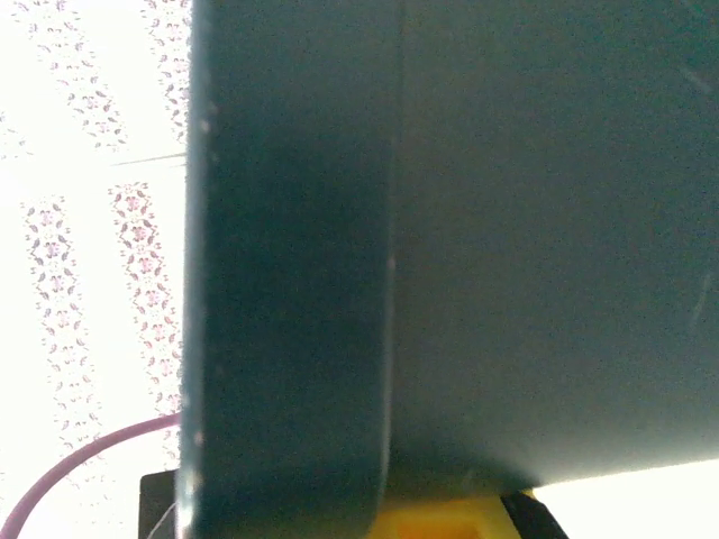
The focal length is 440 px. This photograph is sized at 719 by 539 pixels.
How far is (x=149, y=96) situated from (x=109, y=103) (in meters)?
0.059

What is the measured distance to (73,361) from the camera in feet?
2.257

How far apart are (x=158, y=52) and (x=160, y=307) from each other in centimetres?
39.2

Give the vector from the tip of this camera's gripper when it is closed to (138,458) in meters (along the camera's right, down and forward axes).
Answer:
(-0.339, 0.247, 0.578)

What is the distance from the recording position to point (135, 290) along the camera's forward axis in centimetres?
74.1

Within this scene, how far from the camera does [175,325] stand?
0.741 meters

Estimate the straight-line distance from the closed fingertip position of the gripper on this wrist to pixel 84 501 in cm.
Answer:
73.7

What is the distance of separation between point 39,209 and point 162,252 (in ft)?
0.689

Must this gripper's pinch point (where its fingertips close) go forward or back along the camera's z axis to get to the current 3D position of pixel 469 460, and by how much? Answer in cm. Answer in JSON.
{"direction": "back", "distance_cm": 3.1}

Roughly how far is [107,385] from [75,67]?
1.517 feet

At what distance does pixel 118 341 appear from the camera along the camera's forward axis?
71.2cm

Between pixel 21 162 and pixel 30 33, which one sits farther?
pixel 21 162

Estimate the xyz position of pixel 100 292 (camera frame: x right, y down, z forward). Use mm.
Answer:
(-429, 30, 726)

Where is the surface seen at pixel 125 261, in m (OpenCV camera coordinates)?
(-0.401, -0.023, 0.751)

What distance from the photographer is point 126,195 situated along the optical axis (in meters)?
0.781

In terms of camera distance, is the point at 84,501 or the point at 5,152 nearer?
the point at 84,501

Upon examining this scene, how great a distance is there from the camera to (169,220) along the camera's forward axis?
789 millimetres

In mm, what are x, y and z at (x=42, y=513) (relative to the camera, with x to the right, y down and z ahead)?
(-450, 339, 620)

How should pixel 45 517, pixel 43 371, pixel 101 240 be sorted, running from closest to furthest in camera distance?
pixel 45 517
pixel 43 371
pixel 101 240

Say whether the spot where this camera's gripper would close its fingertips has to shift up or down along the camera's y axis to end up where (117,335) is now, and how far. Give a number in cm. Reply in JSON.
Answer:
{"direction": "down", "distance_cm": 6.4}

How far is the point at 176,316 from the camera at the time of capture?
2.447 feet

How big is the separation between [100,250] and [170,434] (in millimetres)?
328

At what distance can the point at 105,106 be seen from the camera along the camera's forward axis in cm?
65.5

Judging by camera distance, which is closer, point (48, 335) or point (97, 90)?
point (97, 90)

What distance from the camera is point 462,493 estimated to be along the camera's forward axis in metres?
0.063

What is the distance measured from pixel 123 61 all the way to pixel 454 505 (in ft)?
2.301

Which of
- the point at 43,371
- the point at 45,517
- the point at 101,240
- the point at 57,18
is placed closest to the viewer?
the point at 57,18
